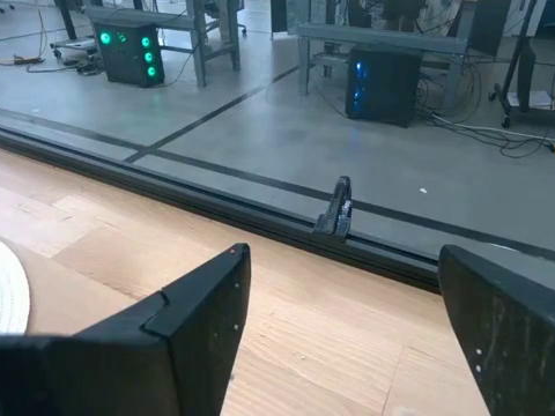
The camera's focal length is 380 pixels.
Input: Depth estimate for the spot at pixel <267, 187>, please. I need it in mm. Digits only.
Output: 1879
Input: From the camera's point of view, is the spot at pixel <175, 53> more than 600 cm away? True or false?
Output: False.
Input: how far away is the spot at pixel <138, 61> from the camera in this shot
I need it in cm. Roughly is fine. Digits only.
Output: 308
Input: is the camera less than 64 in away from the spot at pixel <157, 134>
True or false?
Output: False.
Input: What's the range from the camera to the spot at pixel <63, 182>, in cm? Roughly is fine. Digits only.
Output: 40
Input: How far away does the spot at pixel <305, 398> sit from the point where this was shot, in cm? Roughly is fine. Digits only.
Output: 21
